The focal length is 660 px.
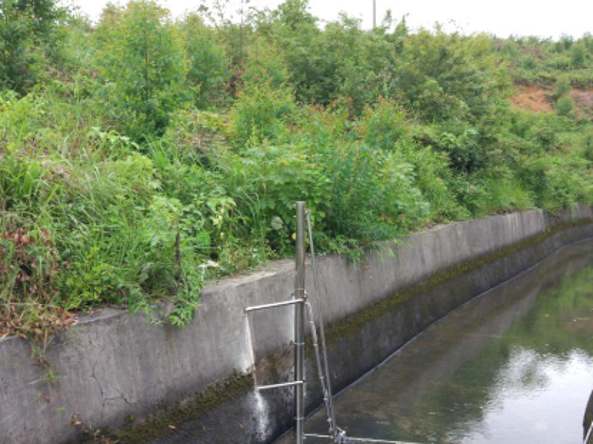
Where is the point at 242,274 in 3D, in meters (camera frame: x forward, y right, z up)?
(6.24, -0.51, -0.50)

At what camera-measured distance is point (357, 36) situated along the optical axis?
16.3 metres

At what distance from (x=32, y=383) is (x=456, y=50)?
1419 cm

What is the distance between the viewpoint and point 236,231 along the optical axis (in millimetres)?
6853

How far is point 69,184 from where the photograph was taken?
214 inches

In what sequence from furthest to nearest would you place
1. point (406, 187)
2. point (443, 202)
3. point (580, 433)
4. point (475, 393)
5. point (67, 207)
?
point (443, 202) → point (406, 187) → point (475, 393) → point (580, 433) → point (67, 207)

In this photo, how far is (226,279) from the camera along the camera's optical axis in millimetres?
6040

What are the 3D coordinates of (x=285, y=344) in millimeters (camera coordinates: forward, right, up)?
(6466, -111, -1205)

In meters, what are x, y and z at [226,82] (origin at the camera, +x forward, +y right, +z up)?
(12.91, -1.36, 2.73)

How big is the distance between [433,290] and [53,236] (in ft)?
22.9

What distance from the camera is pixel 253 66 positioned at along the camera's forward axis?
1267 cm

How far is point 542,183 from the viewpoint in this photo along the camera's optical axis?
1797 cm

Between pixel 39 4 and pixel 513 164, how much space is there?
1220cm

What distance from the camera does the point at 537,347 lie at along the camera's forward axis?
361 inches

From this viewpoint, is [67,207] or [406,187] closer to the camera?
[67,207]

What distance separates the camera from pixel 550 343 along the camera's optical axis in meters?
9.39

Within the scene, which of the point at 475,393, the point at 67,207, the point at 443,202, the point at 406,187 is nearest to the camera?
the point at 67,207

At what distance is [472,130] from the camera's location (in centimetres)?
1384

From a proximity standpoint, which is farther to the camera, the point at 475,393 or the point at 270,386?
the point at 475,393

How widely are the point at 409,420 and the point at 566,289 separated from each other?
810cm

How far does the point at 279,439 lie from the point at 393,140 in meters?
7.03

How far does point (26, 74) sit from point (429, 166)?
22.8 feet

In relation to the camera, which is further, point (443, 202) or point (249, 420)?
point (443, 202)
